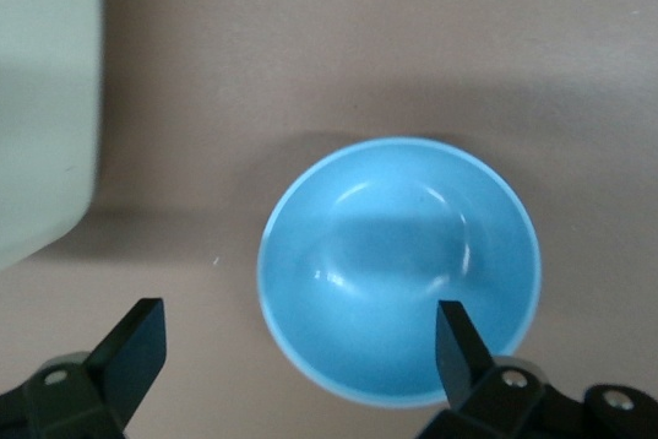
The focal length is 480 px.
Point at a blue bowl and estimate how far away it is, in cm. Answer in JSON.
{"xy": [397, 225], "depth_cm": 26.5}
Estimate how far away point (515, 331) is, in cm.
23.0
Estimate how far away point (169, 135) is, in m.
0.270
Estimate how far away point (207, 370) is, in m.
0.290
